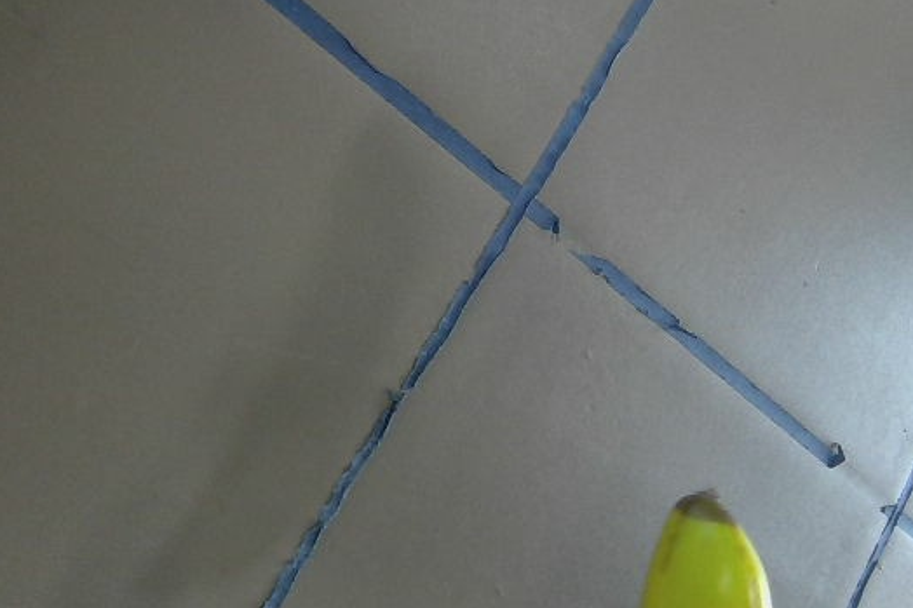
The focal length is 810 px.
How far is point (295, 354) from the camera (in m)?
0.336
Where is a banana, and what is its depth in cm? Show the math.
Pixel: (706, 600)
Edge pixels: (647, 578), (765, 578)
Size in pixels = 765 - 647 = 118 px
True size ~ 4.4 cm
Distance from the camera = focal length * true size / size in pixels = 810 * 4.4 / 118 = 30.2 cm
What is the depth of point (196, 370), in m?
0.317
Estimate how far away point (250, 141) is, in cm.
31.8
